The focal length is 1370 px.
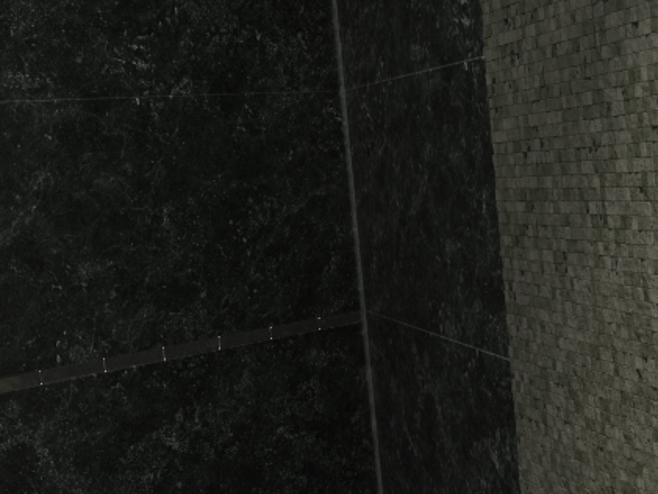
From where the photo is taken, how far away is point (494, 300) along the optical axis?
253 cm

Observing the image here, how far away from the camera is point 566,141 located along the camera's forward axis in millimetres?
2129

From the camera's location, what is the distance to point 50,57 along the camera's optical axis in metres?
2.95

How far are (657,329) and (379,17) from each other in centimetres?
140

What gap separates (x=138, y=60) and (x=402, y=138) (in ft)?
1.95

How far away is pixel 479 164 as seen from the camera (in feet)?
8.33

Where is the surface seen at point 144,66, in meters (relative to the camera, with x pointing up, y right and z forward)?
(0.39, -0.39, 3.09)

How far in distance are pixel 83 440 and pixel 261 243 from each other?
63 centimetres

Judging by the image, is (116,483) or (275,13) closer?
(116,483)

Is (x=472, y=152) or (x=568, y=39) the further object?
(x=472, y=152)

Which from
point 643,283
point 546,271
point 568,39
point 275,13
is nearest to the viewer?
point 643,283

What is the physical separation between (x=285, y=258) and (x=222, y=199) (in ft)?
0.73

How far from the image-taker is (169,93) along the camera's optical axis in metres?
3.13

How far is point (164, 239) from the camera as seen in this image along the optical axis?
10.2 ft

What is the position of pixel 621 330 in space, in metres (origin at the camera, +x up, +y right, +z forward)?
(-0.12, 0.43, 1.99)

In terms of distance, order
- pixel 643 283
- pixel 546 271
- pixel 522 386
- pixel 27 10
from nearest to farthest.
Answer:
pixel 643 283 < pixel 546 271 < pixel 522 386 < pixel 27 10

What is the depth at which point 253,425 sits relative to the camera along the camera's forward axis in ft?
10.7

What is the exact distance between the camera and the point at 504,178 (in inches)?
94.9

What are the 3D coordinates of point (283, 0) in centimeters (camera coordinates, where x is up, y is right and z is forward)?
(58, -10, 334)

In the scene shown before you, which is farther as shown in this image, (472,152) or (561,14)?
(472,152)

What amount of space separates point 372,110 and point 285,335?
58 cm

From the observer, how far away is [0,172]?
9.44ft

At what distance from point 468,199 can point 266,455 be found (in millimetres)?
984
